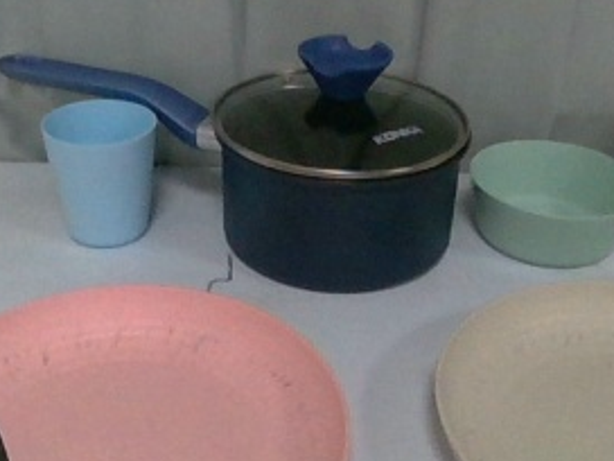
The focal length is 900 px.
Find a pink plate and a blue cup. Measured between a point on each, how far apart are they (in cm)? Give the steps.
Pink plate: at (170, 419), depth ≈ 47.1 cm
Blue cup: at (95, 141), depth ≈ 63.5 cm
Gap in the image plane ≈ 17.6 cm
Depth gap = 63.5 − 47.1 = 16.4 cm
Total distance = √(gap in the image plane² + depth gap²) = √(17.6² + 16.4²) = 24.1 cm
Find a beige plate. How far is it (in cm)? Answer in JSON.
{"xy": [597, 401], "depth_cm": 48.7}
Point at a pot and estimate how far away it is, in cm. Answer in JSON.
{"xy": [305, 132], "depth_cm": 57.2}
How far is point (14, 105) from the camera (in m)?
0.688
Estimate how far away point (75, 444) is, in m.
0.453
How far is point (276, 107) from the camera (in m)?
0.600
